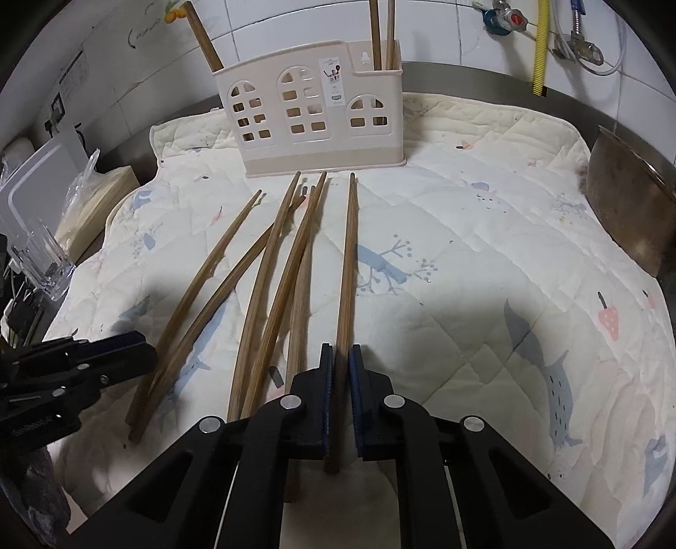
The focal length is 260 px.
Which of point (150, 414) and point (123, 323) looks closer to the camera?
point (150, 414)

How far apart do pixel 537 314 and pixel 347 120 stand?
0.230 m

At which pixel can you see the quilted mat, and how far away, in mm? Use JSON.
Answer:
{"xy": [486, 237], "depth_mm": 167}

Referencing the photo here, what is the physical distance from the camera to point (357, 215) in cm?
19.7

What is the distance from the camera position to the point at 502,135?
25.8cm

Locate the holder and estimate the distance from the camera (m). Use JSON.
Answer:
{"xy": [313, 114], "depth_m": 0.213}

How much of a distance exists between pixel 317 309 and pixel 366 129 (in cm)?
18.9

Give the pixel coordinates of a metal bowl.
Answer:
(630, 203)

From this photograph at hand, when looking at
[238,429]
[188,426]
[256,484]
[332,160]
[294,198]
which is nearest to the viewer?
[256,484]

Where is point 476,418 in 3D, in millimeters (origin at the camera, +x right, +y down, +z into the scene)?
(44, 42, 66)

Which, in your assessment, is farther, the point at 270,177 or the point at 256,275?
the point at 270,177

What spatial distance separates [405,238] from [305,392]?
0.129 meters

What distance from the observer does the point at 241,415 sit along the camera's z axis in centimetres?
10.8

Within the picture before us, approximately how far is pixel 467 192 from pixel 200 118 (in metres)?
0.398

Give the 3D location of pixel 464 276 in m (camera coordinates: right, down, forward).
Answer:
(0.078, -0.006, 0.147)

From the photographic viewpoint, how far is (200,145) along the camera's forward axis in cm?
34.7

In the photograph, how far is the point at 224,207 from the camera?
0.247m

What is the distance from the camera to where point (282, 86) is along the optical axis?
189 millimetres

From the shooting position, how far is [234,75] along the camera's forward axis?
0.589 feet

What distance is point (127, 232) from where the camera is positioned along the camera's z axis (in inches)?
10.53
